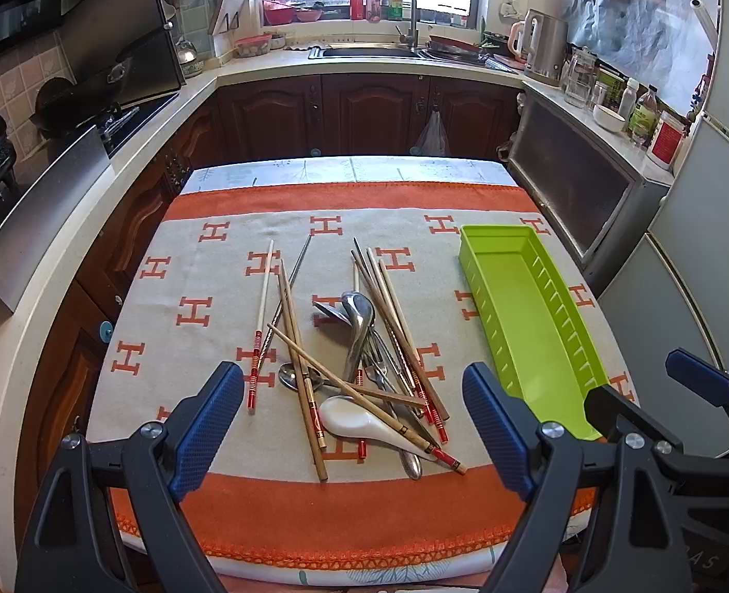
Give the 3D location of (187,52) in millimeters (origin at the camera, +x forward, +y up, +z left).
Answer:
(743, 852, 625)

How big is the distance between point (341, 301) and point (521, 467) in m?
0.292

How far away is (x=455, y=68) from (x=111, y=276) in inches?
44.38

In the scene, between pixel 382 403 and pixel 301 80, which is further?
pixel 301 80

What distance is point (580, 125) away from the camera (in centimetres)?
64.0

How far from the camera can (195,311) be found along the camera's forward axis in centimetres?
35.7

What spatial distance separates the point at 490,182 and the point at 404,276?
32.0cm

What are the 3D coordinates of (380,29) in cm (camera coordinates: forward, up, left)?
(108.7, 122.5, -8.5)

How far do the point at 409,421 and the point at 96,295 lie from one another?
49.3 centimetres

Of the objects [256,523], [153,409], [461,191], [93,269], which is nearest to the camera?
[256,523]

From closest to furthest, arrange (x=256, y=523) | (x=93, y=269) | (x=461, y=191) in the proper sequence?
(x=256, y=523) → (x=93, y=269) → (x=461, y=191)

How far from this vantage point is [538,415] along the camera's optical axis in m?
0.288

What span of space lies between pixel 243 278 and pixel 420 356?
0.240 metres

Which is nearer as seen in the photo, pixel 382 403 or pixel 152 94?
pixel 382 403

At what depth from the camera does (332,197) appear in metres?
0.498

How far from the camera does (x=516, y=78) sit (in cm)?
85.4

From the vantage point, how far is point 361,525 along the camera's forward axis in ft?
0.748

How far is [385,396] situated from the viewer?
289 millimetres

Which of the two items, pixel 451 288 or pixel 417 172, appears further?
pixel 417 172

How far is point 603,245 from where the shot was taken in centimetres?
66.7

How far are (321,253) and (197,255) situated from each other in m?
0.185

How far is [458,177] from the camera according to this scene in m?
0.562

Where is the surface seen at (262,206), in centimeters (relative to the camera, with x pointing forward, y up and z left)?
(48.2, 14.5, 16.5)
